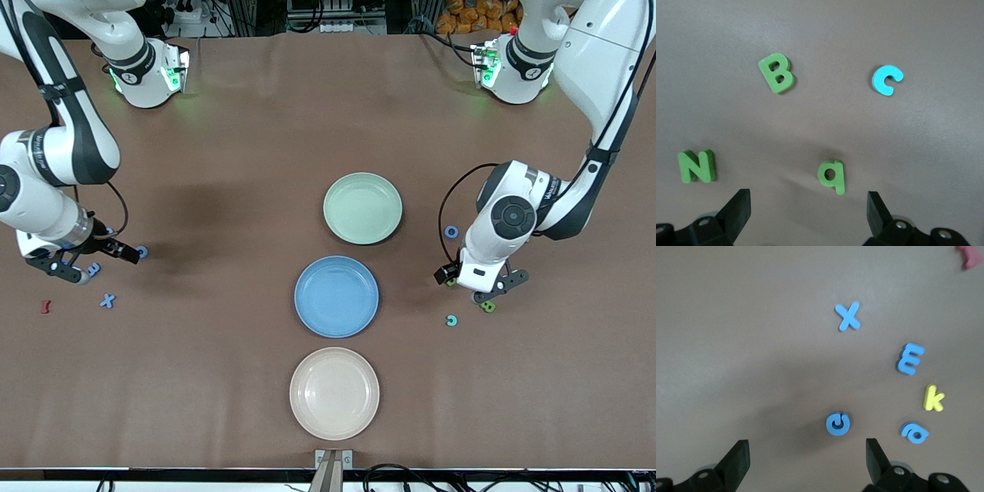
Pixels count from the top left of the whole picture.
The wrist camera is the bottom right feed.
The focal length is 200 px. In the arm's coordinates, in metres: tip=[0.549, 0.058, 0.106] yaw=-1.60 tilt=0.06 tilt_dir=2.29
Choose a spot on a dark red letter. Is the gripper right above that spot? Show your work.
Dark red letter: pixel (968, 256)
Where the gripper would land: (815, 402)
Offset right in the picture: about 0.176 m
Offset up in the picture: about 0.176 m
Picture right, in the arm's axes = (cos(yaw), sin(yaw)) = (cos(-1.60), sin(-1.60)) = (-0.029, -1.000)
Picture up, in the arm's axes = (-sin(yaw), cos(yaw)) = (1.000, -0.029)
Move = offset right * picture right + offset up * picture up = 0.176 * (-0.029, -1.000) + 0.176 * (1.000, -0.029) = (0.171, -0.181) m
New position = tip + move = (0.549, 0.058) + (0.171, -0.181) = (0.720, -0.123) m
Length of the move = sqrt(0.171^2 + (-0.181)^2) = 0.249 m
Lined up (within 0.02 m)? 0.249 >= 0.02, so no
